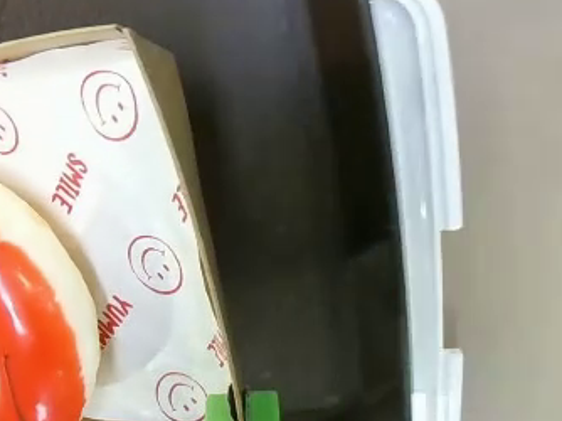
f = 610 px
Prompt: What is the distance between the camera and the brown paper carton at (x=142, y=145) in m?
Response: 0.146 metres.

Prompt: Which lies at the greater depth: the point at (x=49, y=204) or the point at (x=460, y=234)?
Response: The point at (x=460, y=234).

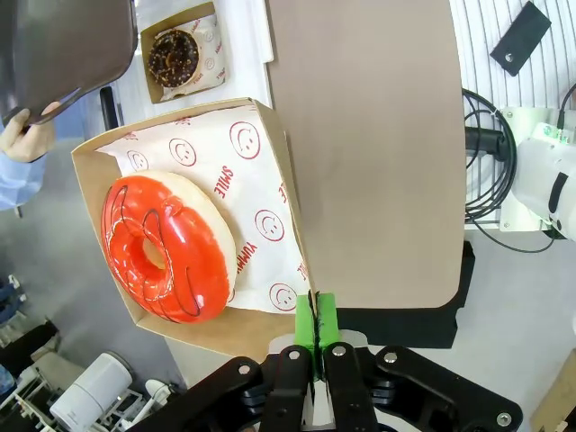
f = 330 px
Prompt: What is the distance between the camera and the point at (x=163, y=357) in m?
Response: 2.334 metres.

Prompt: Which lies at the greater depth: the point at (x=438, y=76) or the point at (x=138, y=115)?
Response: The point at (x=138, y=115).

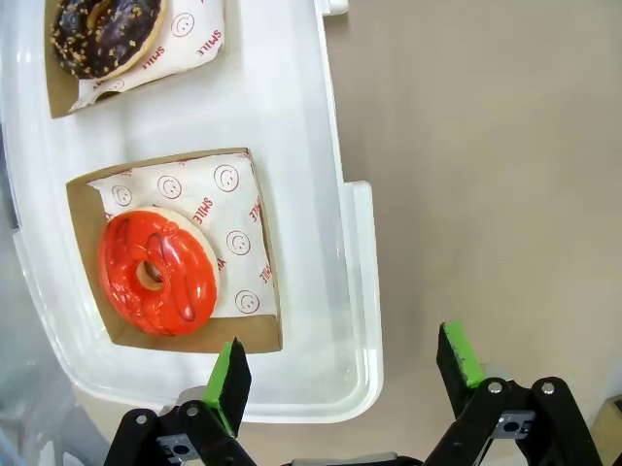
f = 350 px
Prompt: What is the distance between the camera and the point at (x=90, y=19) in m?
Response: 0.169 metres.

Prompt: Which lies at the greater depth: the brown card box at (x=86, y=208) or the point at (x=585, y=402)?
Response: The point at (x=585, y=402).

